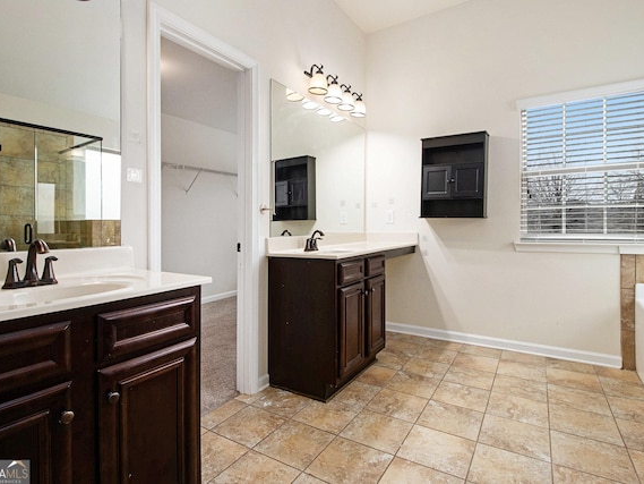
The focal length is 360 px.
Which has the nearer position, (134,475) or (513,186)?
(134,475)

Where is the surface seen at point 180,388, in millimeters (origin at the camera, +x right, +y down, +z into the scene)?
(-521, 537, 1322)

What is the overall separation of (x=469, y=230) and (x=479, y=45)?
1.70 metres

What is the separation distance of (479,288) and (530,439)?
5.40 ft

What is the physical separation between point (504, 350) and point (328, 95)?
9.03ft

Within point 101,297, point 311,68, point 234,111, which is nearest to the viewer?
point 101,297

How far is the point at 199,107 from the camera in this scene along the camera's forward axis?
448 cm

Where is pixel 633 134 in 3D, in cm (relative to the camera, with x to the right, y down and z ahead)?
(240, -83, 279)

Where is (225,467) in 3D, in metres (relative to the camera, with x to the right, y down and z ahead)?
(-0.44, 1.04, 1.65)

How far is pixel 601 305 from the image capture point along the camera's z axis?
2.90 meters

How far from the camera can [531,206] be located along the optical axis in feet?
10.4

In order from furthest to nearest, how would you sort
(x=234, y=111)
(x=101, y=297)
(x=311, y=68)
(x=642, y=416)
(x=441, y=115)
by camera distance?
(x=234, y=111), (x=441, y=115), (x=311, y=68), (x=642, y=416), (x=101, y=297)

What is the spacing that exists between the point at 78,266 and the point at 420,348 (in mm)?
2767

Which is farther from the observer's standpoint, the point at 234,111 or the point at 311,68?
the point at 234,111

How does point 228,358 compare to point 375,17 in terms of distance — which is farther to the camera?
point 375,17

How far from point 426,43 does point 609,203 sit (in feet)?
7.20

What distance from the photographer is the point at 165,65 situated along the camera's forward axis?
3329 millimetres

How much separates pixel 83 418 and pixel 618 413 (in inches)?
108

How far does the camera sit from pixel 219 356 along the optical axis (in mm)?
3081

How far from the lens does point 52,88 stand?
147 cm

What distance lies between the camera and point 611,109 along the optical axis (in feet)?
9.32

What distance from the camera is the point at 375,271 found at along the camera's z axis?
2820 mm

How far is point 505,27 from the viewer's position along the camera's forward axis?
10.5 ft
